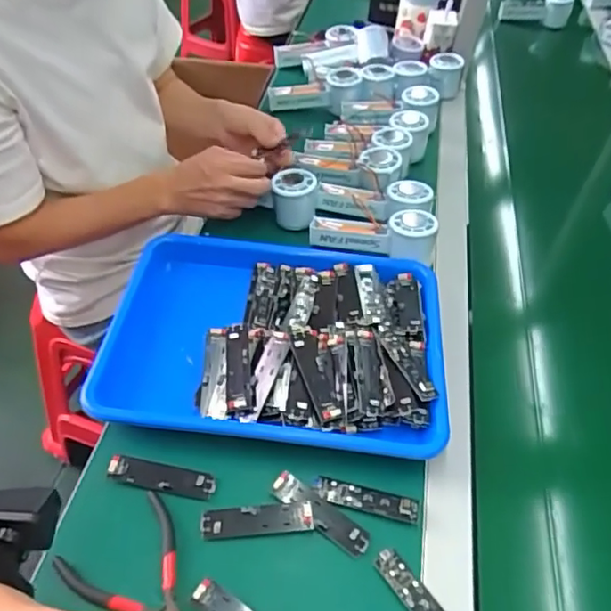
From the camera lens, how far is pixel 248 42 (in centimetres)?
179.2

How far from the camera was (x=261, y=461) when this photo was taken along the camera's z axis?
1.671 feet

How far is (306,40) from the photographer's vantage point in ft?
3.405

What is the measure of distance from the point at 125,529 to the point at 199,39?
2.339 meters

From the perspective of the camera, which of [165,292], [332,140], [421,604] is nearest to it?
[421,604]

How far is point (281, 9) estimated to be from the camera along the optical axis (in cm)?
166.9

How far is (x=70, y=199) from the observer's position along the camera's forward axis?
713mm

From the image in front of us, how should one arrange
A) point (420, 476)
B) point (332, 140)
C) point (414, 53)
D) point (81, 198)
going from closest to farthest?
point (420, 476) < point (81, 198) < point (332, 140) < point (414, 53)

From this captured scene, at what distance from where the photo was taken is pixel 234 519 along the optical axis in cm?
47.9

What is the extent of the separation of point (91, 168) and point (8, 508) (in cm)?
49.1

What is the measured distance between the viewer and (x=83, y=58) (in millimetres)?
647

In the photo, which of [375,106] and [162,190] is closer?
[162,190]

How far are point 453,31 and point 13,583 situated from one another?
1039 millimetres

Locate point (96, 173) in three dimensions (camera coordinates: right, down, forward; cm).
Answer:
(-26.0, -16.5, 71.4)

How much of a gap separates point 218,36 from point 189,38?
12.7 centimetres

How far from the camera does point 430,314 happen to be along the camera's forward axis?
62.7 centimetres

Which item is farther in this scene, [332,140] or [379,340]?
[332,140]

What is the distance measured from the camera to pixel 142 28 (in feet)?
2.409

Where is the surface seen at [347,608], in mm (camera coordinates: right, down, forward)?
(33, 237, 448)

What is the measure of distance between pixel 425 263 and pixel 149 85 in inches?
17.25

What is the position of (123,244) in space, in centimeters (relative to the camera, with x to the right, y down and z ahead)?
(-26.0, -8.7, 82.0)

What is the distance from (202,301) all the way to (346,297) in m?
0.161

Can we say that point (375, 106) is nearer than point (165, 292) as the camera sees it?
No
